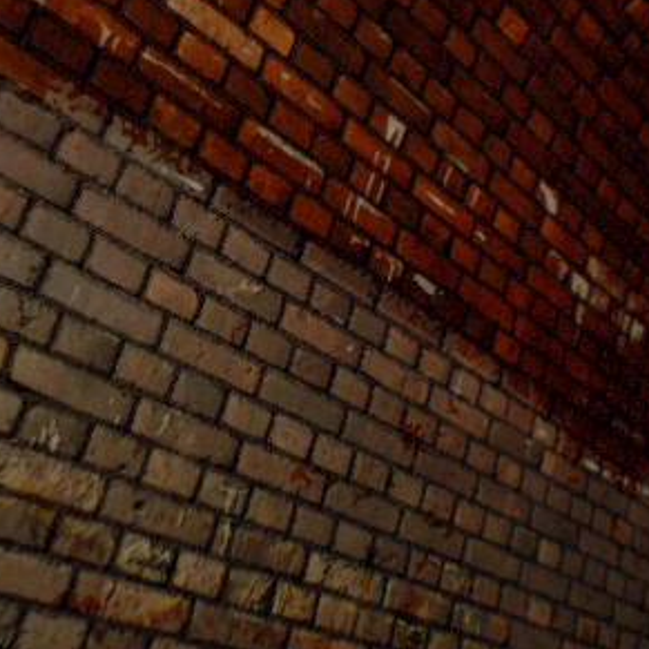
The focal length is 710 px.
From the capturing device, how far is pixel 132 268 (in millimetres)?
1526

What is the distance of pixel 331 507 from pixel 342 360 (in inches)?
15.1

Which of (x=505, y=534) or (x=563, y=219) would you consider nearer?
(x=505, y=534)

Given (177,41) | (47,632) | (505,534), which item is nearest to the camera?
(47,632)

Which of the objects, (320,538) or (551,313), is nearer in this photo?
(320,538)

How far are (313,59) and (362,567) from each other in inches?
53.9

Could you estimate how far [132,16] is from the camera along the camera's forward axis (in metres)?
1.50

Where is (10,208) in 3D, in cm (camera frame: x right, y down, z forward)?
(-63, -23, 132)

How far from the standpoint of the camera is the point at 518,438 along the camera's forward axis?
257cm

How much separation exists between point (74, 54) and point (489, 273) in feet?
5.01

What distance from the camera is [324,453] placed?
1946 mm

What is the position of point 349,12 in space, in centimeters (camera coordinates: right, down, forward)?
(6, -86, 195)

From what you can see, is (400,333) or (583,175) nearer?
(400,333)

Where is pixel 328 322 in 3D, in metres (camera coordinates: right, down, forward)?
(0.00, -0.01, 1.96)

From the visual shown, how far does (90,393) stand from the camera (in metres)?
1.46

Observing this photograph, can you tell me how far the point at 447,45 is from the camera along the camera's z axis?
222 centimetres

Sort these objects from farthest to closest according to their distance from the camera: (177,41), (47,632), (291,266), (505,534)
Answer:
(505,534) > (291,266) > (177,41) > (47,632)

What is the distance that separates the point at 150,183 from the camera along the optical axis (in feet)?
5.10

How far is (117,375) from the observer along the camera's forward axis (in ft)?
4.93

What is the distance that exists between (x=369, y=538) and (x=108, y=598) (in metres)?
0.80

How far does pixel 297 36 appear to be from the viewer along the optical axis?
6.04 ft

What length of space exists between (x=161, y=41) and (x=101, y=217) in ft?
1.47

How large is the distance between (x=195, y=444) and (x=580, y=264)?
5.74 feet
